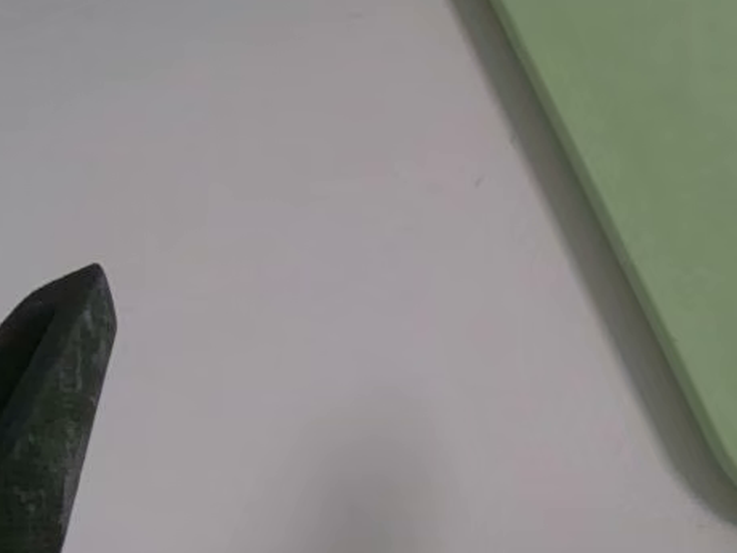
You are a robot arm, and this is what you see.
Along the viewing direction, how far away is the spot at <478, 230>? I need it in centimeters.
approximately 25.5 cm

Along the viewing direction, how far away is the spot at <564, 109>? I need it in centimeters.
approximately 26.6 cm

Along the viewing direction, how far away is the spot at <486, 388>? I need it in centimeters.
approximately 23.7 cm

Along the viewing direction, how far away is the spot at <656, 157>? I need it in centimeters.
approximately 25.9 cm

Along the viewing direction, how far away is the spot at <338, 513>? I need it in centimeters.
approximately 22.5 cm

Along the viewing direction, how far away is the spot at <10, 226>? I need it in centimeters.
approximately 25.9 cm

